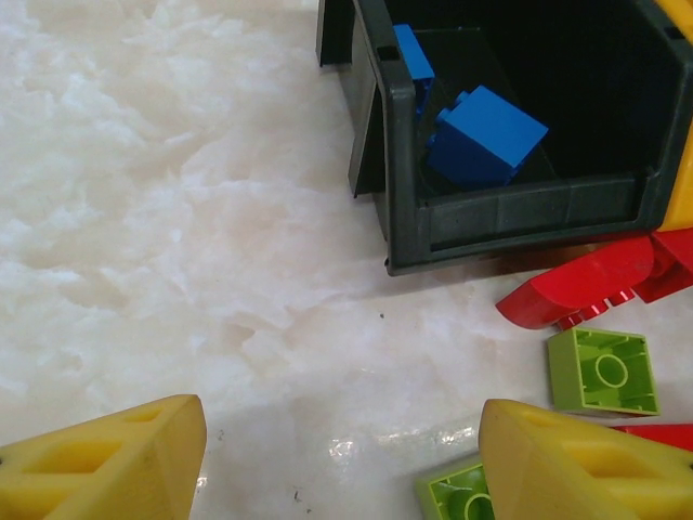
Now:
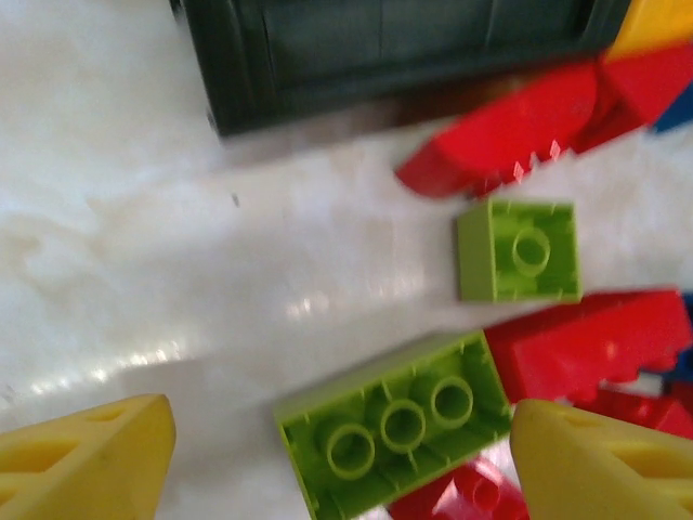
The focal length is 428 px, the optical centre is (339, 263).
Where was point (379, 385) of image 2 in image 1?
hidden
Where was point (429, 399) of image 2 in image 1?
hidden
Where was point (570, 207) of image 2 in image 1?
[642, 340]
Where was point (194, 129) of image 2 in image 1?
[357, 266]
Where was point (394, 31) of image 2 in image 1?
[505, 215]
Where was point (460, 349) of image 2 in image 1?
hidden
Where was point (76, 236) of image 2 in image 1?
[276, 330]
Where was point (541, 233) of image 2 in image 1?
[619, 360]
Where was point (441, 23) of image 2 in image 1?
[535, 211]
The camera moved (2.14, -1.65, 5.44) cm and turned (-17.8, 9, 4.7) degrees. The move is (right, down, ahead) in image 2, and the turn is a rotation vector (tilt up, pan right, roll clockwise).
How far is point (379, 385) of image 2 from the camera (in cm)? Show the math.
Same point in image 1: hidden, so can't triangulate
Estimated depth ≈ 12.2 cm
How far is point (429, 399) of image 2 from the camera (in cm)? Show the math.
Same point in image 1: hidden, so can't triangulate
Estimated depth ≈ 12.1 cm
